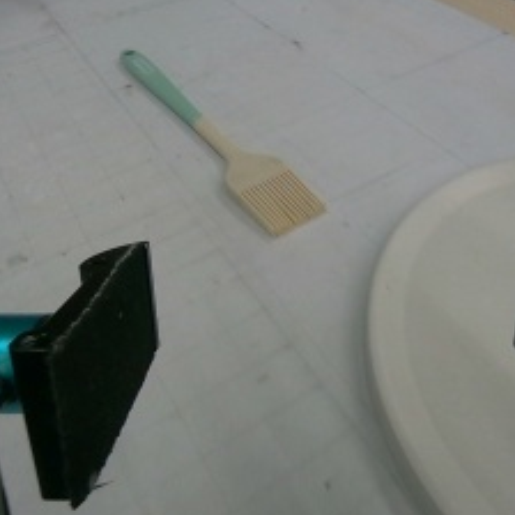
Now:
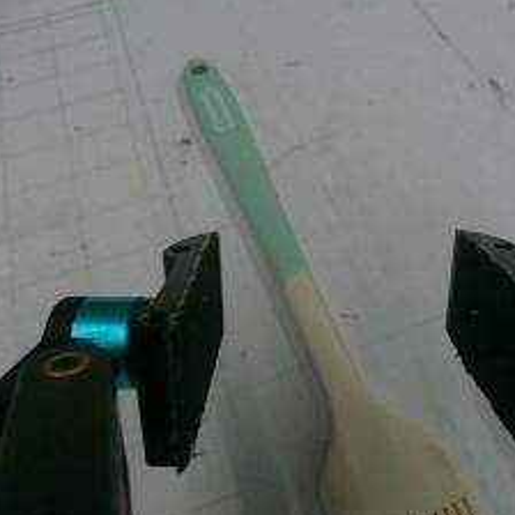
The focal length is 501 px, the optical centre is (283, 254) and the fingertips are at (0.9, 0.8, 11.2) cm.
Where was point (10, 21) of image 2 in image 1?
out of view
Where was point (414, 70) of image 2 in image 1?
[252, 41]
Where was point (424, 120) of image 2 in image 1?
[259, 60]
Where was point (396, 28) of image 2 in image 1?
[240, 26]
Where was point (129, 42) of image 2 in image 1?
[82, 50]
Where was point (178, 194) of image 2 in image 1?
[131, 108]
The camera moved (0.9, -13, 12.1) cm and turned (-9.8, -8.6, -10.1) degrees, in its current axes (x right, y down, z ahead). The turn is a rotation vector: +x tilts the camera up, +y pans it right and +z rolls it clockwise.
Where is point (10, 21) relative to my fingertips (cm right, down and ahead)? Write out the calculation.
In image 1: out of view, so can't triangulate
Depth by eye ≈ 22.9 cm
Right of the camera ≈ -12.6 cm
Down from the camera ≈ -10.8 cm
From the fingertips = (right, down, depth) − fingertips = (-12.6, -10.8, 22.9) − (0.9, 0.8, 11.2) = (-13.5, -11.6, 11.7) cm
Would closing now pinch that exact spot? no
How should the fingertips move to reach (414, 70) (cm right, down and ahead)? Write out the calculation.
In image 1: (252, 41)
Lens distortion: small
Without the rotation = (252, 41) rotated by (9.8, 8.6, 10.1) degrees = (378, -67)
Parallax in y = -67 − 70 = -137 px
Pixels from centre = -67 − 254 = -321 px
Depth = (focal length × move down − pixels from centre × move ahead) ÷ parallax = (501 × (-13) − (-321) × 12.1) ÷ (-137) = (-6513 − (-3884.1)) ÷ (-137) = -2628.9 ÷ (-137) = 19.2 cm
Right of the camera = (x − centre x) × depth ÷ focal length = (414 − 283) × 19.2 ÷ 501 = 5.0 cm
Down from the camera = (y − centre y) × depth ÷ focal length = (70 − 254) × 19.2 ÷ 501 = -7.1 cm
From the fingertips = (right, down, depth) − fingertips = (5.0, -7.1, 19.2) − (0.9, 0.8, 11.2) = (4.1, -7.9, 8.0) cm
Would closing now pinch that exact spot? no
